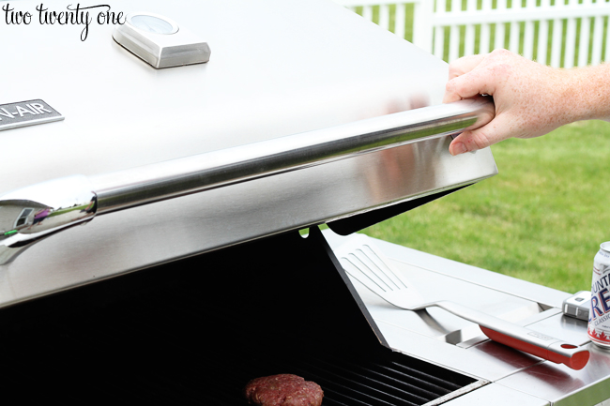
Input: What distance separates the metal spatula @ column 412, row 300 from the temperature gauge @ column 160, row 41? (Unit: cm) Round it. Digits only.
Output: 51
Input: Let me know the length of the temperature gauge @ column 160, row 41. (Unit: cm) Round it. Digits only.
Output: 9
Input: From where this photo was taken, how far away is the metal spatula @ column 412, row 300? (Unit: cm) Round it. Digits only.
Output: 133
